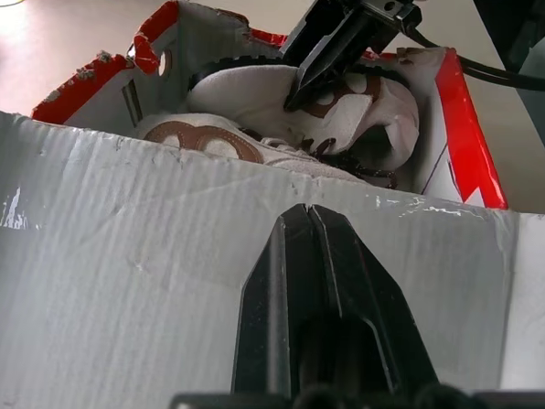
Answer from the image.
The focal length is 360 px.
estimated depth of the lid located at (123, 282) (cm):
10
the point at (359, 280) distance to camera (cm):
6
the point at (40, 299) camera range (cm):
10
depth reading for the point at (94, 372) (cm):
10
shallower of the point at (412, 85) and the point at (163, 262):
point at (163, 262)
the point at (273, 69) distance from lens (cm):
19
